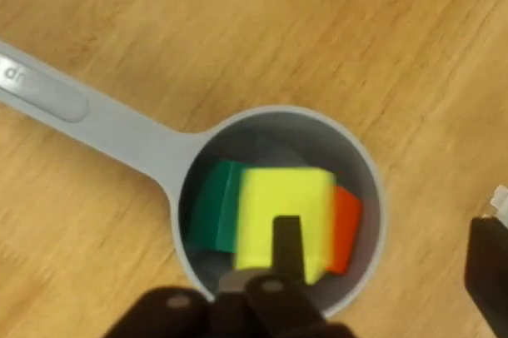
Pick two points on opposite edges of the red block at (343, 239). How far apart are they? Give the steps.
Real size ≈ 3.5 cm
Endpoints: (340, 274), (348, 190)
Size in the image = √((348 − 340)² + (274 − 190)²) = 84 px
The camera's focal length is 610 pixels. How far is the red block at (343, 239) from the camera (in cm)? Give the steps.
Distance from the camera = focal length × real size / size in the image = 610 × 3.5 / 84 = 25.4 cm
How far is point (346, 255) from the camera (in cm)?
25.7
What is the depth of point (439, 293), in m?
0.319
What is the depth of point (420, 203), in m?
0.317
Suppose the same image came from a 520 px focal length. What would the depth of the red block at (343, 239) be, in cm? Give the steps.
Distance from the camera = focal length × real size / size in the image = 520 × 3.5 / 84 = 21.7 cm
